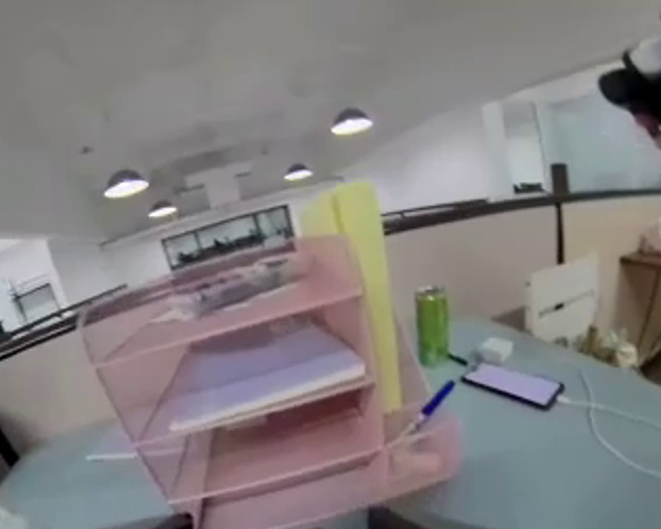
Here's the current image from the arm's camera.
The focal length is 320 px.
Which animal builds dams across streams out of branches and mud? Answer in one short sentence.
Beavers build dams out of branches and mud.

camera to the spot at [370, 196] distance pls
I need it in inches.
12.4in

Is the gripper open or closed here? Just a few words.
Can't tell; it isn't clearly visible.

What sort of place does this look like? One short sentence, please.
It looks like an office with desks separated by low partitions.

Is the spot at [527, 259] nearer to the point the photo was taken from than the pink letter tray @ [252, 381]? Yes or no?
no

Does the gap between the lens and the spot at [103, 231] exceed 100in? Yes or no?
yes

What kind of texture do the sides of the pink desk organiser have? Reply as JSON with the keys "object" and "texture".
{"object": "pink desk organiser", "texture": "fine mesh"}

